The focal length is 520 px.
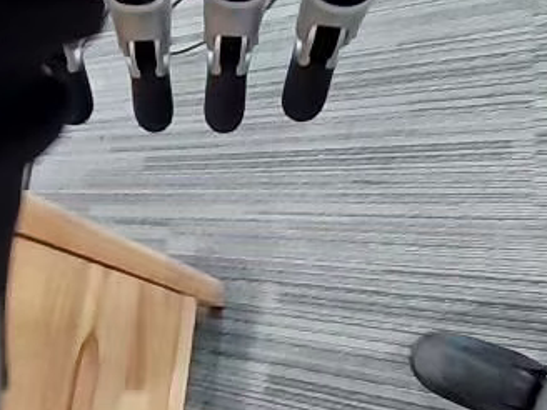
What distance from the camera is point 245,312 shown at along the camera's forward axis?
0.67 meters

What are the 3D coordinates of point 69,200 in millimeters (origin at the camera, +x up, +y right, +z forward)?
(7, -355, 876)

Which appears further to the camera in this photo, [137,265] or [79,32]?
[137,265]

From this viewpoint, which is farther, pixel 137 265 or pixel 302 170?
pixel 302 170

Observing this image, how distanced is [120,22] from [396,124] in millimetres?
574

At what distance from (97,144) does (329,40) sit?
2.655ft

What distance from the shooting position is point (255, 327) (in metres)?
0.66

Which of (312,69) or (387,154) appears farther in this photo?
(387,154)

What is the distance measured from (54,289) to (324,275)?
0.36 metres

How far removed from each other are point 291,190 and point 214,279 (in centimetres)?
15.7

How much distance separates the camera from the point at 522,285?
0.59m

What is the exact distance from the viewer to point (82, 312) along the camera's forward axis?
415mm

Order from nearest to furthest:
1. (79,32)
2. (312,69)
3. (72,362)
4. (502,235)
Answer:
1. (79,32)
2. (312,69)
3. (72,362)
4. (502,235)

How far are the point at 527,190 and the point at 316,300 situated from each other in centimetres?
26.7

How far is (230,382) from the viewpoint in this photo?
65.1 cm

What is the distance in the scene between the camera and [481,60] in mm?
687

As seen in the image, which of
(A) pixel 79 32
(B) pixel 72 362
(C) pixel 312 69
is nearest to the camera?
(A) pixel 79 32

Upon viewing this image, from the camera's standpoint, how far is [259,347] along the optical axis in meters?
0.65

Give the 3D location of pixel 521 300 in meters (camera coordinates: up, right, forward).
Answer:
(-0.103, 0.261, 0.583)

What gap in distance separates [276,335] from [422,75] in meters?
0.38

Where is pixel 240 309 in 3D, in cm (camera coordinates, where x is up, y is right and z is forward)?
(-13.8, -4.3, 67.9)

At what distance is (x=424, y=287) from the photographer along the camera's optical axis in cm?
61.4

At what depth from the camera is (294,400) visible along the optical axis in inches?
24.31
